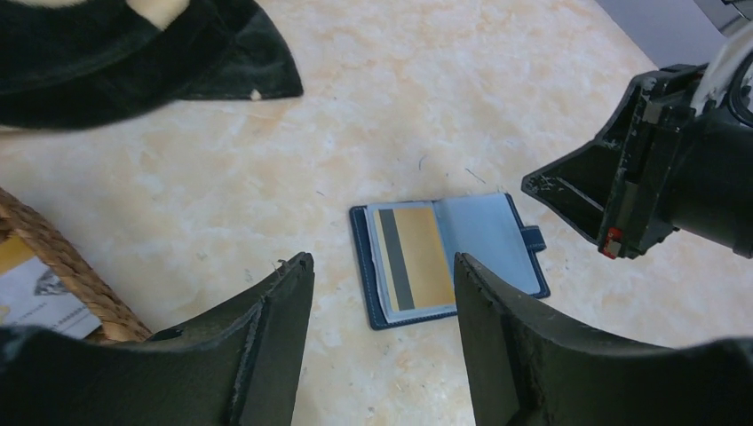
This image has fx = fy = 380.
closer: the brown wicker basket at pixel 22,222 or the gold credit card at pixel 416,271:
the brown wicker basket
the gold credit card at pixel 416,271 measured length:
8 centimetres
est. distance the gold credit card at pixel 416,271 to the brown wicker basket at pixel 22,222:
25 centimetres
